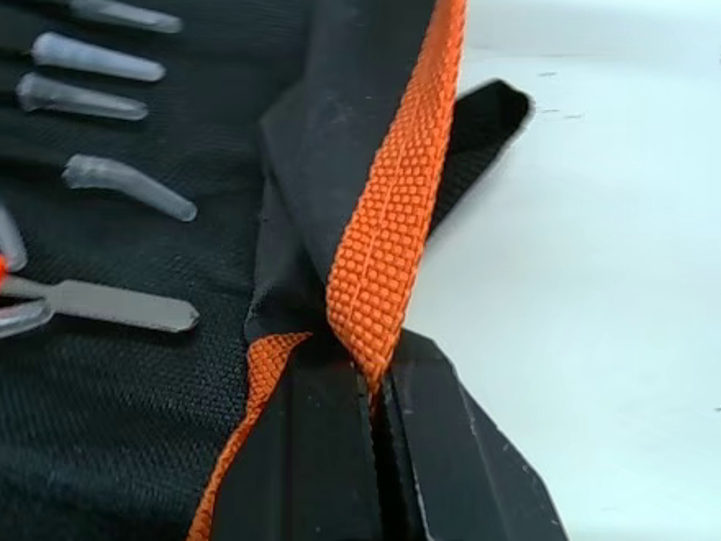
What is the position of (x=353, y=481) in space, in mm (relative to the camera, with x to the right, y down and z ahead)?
(-1, 20, 62)

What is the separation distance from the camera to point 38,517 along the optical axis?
0.253 feet

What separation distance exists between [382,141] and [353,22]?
0.041m

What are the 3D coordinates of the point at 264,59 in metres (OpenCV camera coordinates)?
(-0.020, -0.045, 0.137)

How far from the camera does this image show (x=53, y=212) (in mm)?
113

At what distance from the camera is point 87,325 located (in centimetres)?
10.1

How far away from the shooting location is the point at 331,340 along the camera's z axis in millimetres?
80

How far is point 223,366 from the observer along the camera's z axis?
97 mm

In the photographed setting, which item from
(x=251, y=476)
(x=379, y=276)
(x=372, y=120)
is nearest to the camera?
(x=251, y=476)

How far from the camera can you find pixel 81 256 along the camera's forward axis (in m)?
0.108

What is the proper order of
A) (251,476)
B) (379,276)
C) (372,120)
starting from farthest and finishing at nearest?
(372,120), (379,276), (251,476)

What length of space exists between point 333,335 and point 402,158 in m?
0.029

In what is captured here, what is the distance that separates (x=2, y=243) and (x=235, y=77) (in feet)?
0.188

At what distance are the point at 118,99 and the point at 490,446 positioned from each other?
101 mm

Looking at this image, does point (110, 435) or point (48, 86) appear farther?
point (48, 86)

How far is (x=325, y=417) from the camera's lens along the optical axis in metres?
0.068

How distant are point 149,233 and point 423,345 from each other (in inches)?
2.29

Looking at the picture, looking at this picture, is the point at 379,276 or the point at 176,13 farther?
the point at 176,13

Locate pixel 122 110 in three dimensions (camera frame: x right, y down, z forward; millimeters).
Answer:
(-48, -32, 126)

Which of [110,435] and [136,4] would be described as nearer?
[110,435]

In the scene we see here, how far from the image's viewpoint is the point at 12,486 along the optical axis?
0.079 meters

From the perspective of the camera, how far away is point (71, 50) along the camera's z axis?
0.429ft
